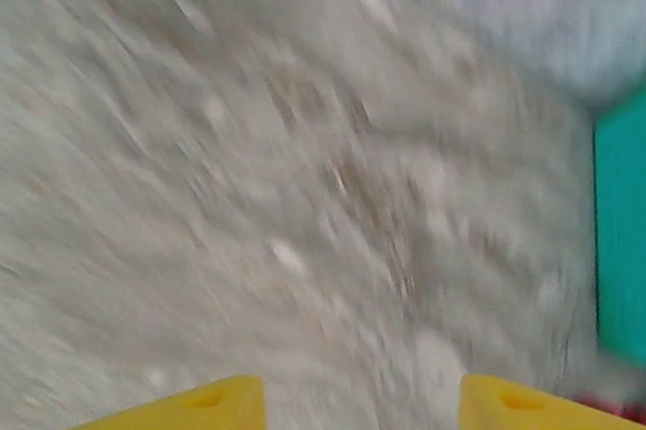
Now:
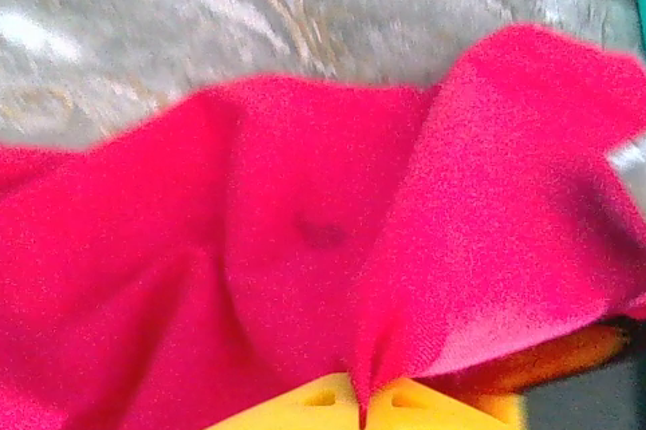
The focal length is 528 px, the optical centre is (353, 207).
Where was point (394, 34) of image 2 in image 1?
[451, 292]
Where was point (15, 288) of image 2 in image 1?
hidden
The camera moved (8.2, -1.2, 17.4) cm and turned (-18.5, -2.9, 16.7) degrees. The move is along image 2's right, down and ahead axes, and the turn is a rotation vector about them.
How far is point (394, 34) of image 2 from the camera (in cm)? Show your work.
Same point in image 1: (451, 292)
Lens distortion: small
Without the rotation = (451, 292) rotated by (18.5, 2.9, -16.7) degrees = (475, 86)
Disparity in x = 475 − 394 = 81 px
Pixels from centre = 475 − 353 = 122 px
Depth = (focal length × move right − pixels from centre × move ahead) / disparity = (528 × 8.2 − 122 × 17.4) / 81 = (4329.6 − 2122.8) / 81 = 2206.8 / 81 = 27.2 cm
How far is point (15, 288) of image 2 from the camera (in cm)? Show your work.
Same point in image 1: hidden, so can't triangulate
Estimated depth ≈ 17.5 cm
